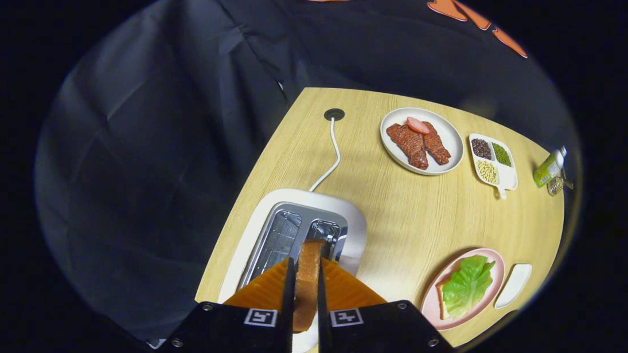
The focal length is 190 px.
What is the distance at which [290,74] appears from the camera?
0.735 metres

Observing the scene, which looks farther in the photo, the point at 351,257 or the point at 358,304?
the point at 351,257

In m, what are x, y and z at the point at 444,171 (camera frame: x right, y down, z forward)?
(0.259, -0.015, 0.308)

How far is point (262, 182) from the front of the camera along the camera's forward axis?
1.383 feet

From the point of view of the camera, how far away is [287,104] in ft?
2.827

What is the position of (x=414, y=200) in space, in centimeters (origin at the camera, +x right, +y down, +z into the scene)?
(19.5, 5.1, 32.4)

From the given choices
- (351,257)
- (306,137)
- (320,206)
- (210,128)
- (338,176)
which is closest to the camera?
(351,257)

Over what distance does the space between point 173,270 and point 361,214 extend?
0.777 m

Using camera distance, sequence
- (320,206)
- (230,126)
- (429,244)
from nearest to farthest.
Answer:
(320,206)
(429,244)
(230,126)

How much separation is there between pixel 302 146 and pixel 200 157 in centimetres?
47.4

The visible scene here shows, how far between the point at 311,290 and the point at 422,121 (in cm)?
47.5

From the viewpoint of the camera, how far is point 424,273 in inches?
9.67

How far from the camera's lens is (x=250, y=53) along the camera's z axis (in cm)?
57.8

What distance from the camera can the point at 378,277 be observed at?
26.2cm

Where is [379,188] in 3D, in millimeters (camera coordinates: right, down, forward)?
(129, 27, 354)

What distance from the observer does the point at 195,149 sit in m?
0.631

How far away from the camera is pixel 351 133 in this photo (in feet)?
1.462

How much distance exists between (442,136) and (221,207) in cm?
89.8

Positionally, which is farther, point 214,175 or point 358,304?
point 214,175

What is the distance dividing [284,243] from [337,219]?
6.1 cm

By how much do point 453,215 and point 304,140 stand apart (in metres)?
0.396

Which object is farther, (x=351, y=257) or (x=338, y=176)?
(x=338, y=176)

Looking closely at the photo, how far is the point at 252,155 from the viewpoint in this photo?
91.9 centimetres
